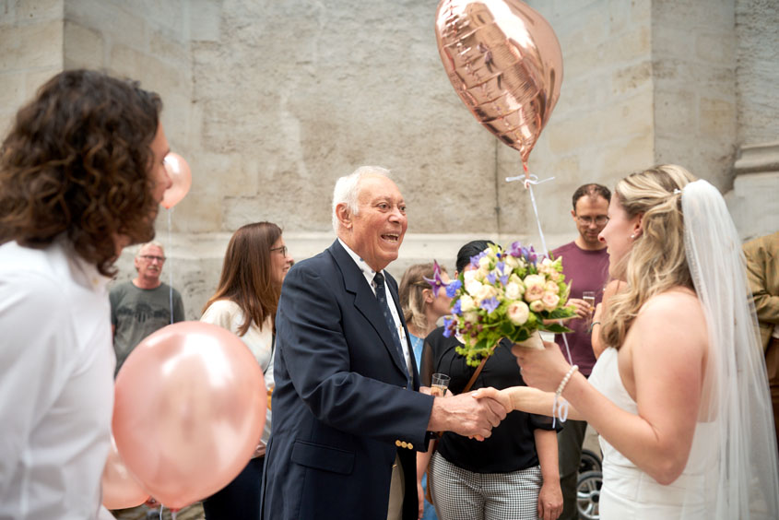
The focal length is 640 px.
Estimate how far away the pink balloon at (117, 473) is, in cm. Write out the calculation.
Edge pixels: (111, 439), (147, 499)
Real size ≈ 19.5 cm
Size in pixels = √((147 - 111)² + (499 - 439)²) = 70 px
Distance = focal length · real size / size in pixels = 640 · 19.5 / 70 = 178.3 cm
